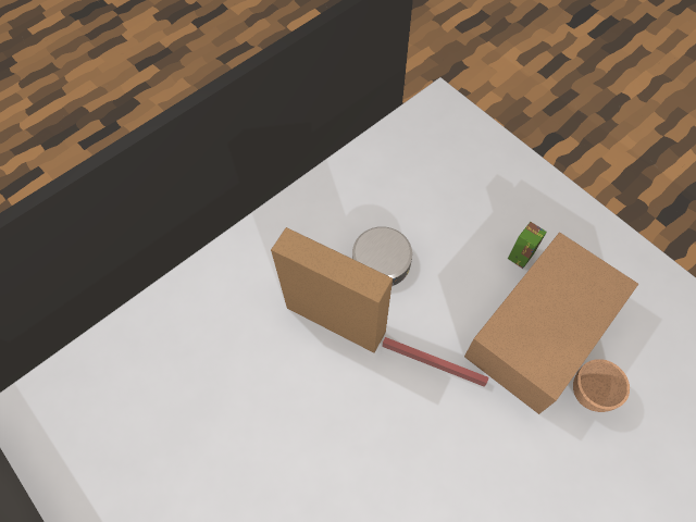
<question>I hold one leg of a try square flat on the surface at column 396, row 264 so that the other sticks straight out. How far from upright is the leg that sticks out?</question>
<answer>1°</answer>
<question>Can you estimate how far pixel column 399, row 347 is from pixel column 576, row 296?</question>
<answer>9 inches</answer>
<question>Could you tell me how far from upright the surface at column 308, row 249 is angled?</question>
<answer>90°</answer>
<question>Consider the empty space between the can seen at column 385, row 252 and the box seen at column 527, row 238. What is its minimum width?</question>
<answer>6 inches</answer>
